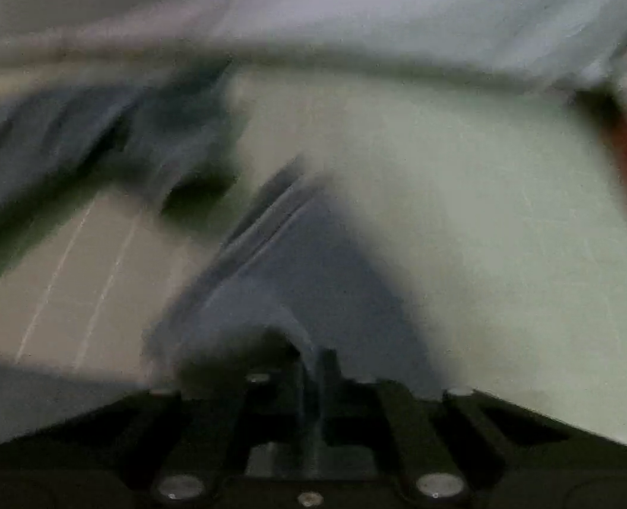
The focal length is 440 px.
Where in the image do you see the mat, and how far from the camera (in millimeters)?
[512,254], 281 millimeters

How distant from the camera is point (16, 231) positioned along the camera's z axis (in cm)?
25.1

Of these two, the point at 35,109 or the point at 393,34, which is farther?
the point at 393,34

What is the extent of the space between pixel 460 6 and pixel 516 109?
0.465 feet

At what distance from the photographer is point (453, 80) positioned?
473 millimetres

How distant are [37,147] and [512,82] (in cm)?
49.4

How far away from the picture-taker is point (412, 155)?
1.152 feet

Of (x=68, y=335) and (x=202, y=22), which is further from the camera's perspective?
(x=202, y=22)

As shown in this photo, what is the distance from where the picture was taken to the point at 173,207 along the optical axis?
0.923 feet

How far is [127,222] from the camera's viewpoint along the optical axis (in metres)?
0.270

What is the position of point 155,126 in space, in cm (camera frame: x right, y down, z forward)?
(-11.1, -9.0, 28.9)

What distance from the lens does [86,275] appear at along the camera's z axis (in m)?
0.239

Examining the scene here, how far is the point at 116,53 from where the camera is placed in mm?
441

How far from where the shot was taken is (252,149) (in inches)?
13.05

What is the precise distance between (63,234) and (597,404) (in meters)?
0.344

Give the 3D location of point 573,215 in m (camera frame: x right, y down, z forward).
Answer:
(0.216, -0.032, 0.322)

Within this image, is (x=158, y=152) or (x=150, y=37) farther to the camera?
(x=150, y=37)

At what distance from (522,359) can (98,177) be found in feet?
0.999
